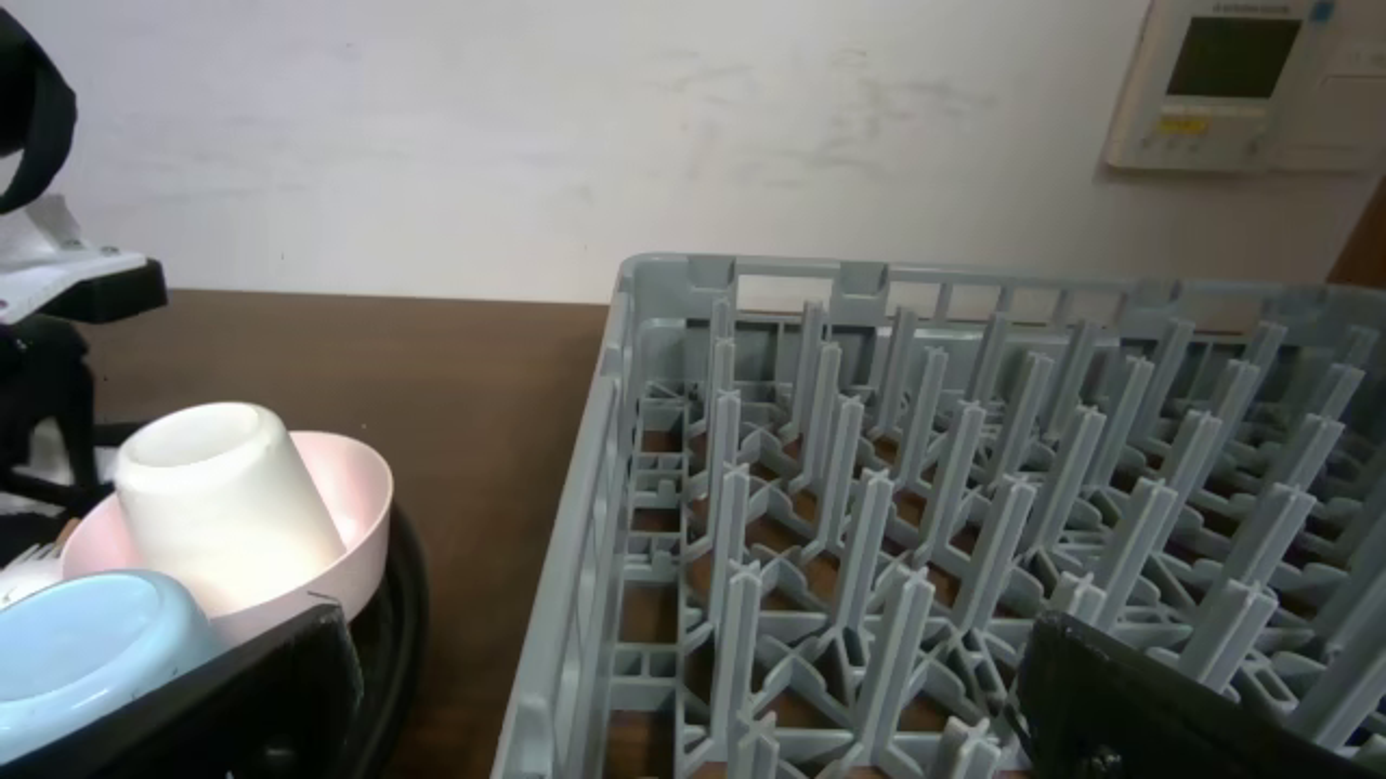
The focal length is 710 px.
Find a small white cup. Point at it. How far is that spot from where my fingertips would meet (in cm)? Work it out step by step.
Where the fingertips would meet: pixel (685, 644), depth ≈ 9.5 cm
Small white cup: pixel (228, 520), depth ≈ 26.4 cm
Forward = object depth - fingertip depth = 26.4 - 9.5 = 16.9 cm
Right of the fingertips ≈ -17.3 cm
Down from the fingertips ≈ 1.6 cm
Total distance = √(forward² + right² + down²) = √(16.9² + (-17.3)² + 1.6²) = 24.2 cm
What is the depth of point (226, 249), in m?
0.601
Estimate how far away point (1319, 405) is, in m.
0.422
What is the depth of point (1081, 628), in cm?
8.4
